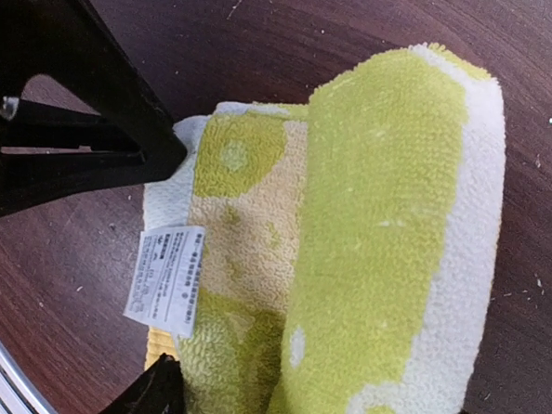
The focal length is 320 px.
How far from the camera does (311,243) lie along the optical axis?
2.91 inches

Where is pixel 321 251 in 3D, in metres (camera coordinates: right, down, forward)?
(0.010, 0.010, 0.070)

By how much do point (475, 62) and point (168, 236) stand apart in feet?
0.49

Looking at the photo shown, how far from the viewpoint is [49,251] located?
0.439ft

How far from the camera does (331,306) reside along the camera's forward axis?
0.06m

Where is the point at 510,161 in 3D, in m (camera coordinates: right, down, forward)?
(0.100, -0.019, 0.107)

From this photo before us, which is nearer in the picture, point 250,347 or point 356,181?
point 356,181

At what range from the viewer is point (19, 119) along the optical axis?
78 millimetres

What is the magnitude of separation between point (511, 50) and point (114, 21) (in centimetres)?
21.4

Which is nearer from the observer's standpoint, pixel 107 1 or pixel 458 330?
pixel 458 330

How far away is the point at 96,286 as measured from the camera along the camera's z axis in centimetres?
12.7

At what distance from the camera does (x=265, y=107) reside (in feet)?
0.37

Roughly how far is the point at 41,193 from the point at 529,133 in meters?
0.19

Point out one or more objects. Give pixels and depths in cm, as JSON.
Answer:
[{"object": "white care label", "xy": [164, 280], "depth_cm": 9.2}]

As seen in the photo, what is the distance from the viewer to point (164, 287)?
91mm

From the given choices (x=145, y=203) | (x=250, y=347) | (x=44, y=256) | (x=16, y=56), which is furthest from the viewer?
(x=44, y=256)

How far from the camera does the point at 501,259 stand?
0.343 ft
